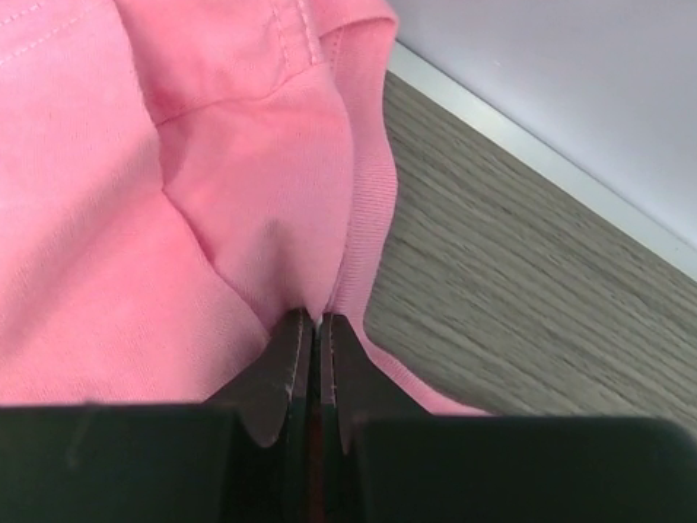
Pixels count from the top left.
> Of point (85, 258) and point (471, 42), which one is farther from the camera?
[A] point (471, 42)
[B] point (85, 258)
[A]
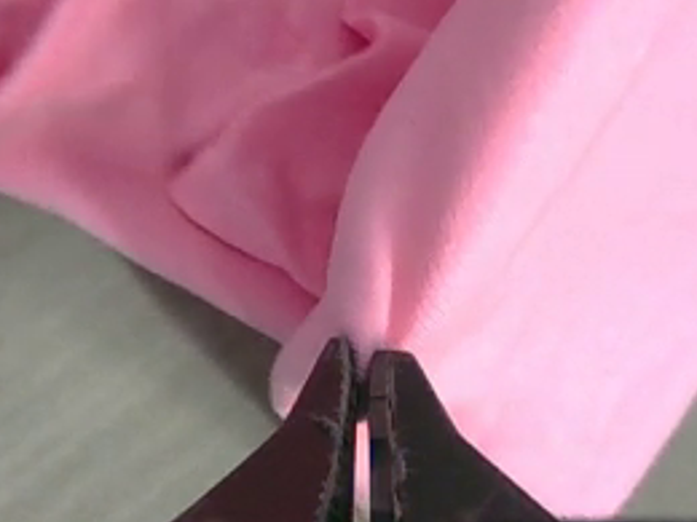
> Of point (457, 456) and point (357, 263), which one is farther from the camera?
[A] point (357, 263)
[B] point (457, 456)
[A]
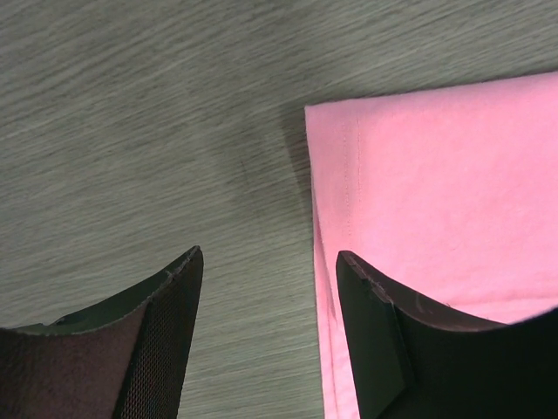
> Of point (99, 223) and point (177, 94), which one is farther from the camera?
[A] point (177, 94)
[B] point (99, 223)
[B]
